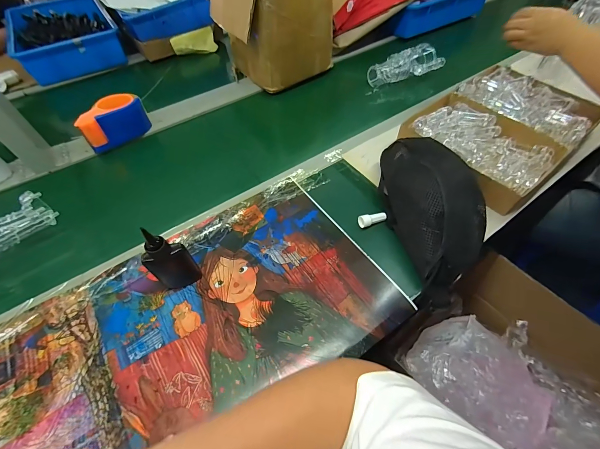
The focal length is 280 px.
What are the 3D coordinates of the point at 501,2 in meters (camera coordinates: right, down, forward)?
(0.957, -1.056, 1.349)

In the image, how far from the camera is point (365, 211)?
51.9 centimetres

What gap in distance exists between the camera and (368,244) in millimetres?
483

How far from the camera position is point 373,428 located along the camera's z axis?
0.238 m

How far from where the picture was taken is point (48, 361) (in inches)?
15.06

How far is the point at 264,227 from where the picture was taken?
506 mm

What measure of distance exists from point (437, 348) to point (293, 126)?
72.7cm

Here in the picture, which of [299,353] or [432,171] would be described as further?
[432,171]

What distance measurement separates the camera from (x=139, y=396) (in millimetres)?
358

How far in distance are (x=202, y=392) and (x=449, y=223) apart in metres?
0.404

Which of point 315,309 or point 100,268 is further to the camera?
point 100,268

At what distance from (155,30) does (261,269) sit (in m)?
0.818

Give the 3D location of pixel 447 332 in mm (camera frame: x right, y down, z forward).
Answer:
(394, 290, 763)

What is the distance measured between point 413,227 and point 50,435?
21.50 inches

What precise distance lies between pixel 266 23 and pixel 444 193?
0.544m

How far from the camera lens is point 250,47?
0.720m

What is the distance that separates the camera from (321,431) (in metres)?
0.257

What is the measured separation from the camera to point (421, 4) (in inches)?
33.82

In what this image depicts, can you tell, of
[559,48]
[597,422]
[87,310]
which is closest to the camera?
[87,310]

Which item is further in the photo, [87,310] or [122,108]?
[122,108]

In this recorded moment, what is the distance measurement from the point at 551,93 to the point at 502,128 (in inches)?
7.01

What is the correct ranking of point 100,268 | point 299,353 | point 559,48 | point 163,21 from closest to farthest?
point 299,353, point 100,268, point 559,48, point 163,21

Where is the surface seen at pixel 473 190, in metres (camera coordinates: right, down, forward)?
(0.274, -0.053, 0.449)
